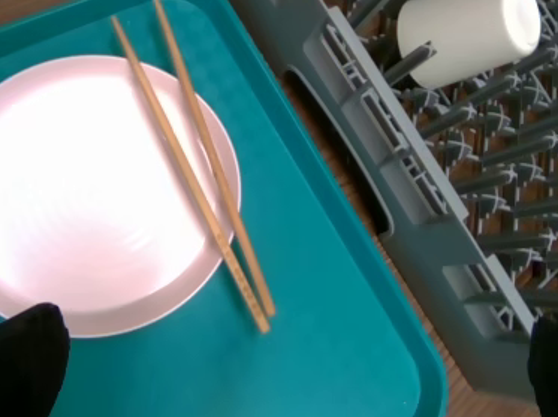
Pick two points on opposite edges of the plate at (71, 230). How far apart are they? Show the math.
Physical span ≈ 17.9 cm
Edge pixels: (0, 83), (120, 332)
Apparent span = √((120 - 0)² + (332 - 83)²) = 276 px
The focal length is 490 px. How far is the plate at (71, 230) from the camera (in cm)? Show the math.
Distance = focal length · physical span / apparent span = 490 · 17.9 / 276 = 31.8 cm
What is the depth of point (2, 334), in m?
0.08
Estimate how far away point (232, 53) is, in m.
0.39
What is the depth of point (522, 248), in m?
0.36
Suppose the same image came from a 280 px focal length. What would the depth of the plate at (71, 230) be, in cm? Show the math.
Distance = focal length · physical span / apparent span = 280 · 17.9 / 276 = 18.2 cm
